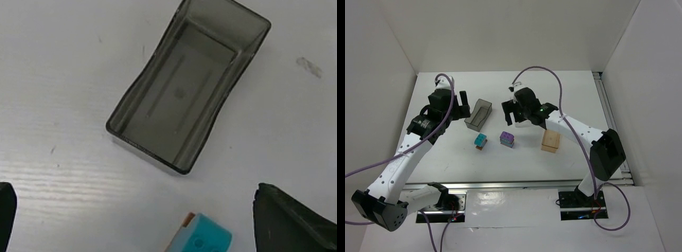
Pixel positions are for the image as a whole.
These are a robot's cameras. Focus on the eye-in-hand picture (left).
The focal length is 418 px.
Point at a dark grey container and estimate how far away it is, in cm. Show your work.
Position in the image: (190, 77)
Endpoints: (144, 152), (232, 0)
Size in the image = √((232 − 144)² + (152 − 0)²) = 176 px
Real size ≈ 16.1 cm
Distance = focal length × real size ÷ size in the image = 418 × 16.1 ÷ 176 = 38.2 cm
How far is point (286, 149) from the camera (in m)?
0.418
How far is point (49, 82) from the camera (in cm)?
41.1
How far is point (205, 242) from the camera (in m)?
0.332
